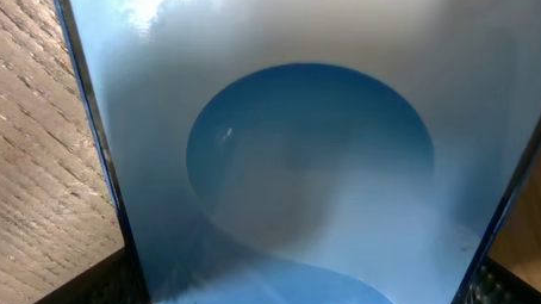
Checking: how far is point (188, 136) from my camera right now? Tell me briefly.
Depth: 2.7 in.
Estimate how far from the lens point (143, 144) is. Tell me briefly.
2.8 in or so.
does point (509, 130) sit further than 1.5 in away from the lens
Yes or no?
Yes
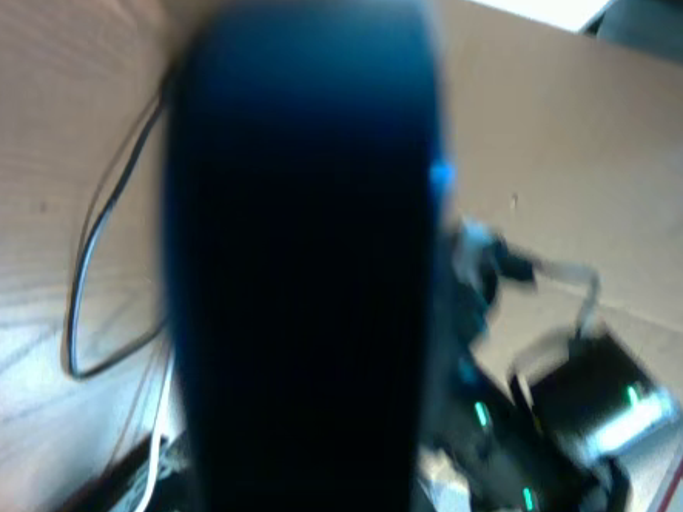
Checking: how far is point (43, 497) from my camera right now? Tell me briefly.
Depth: 14.9 in.
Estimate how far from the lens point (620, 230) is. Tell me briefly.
33.8 in or so.
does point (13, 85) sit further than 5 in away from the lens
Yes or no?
Yes
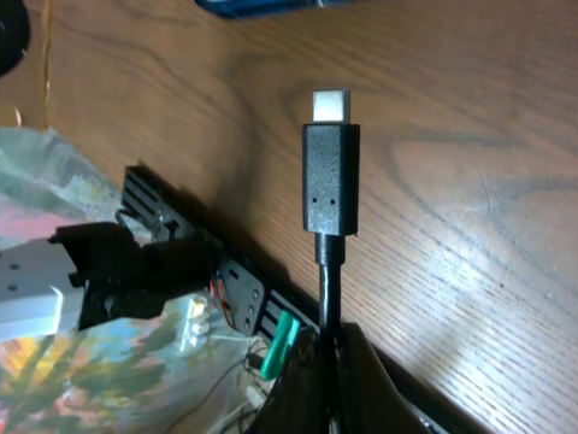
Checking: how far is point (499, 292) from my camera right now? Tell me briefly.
Depth: 10.2 in.
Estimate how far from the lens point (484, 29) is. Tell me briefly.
9.6 in or so.
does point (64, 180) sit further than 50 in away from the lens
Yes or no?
No
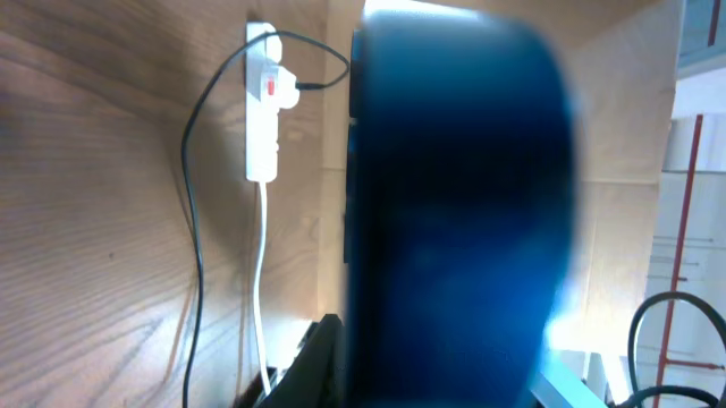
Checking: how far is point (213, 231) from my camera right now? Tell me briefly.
Depth: 17.1 in.
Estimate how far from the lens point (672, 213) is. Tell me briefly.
119.0 in or so.
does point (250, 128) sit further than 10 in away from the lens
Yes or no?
Yes
